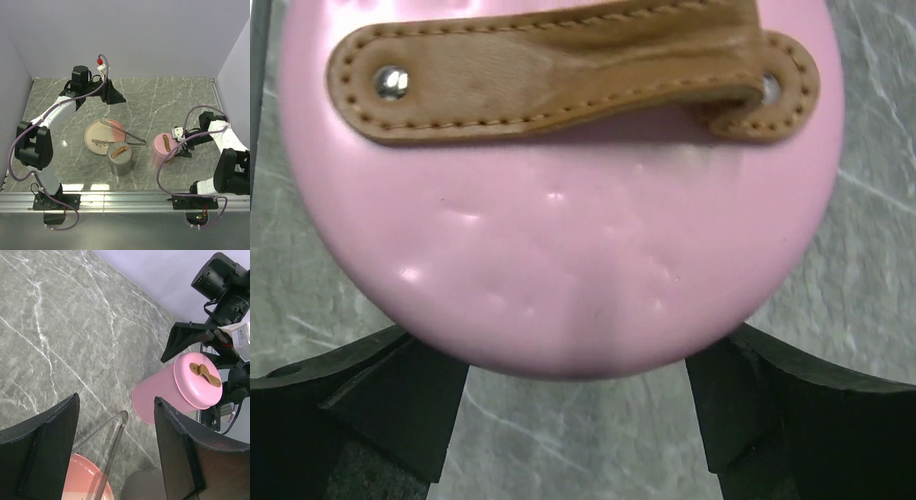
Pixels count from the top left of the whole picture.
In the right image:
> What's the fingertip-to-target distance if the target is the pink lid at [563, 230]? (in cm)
Estimated at 8.4 cm.
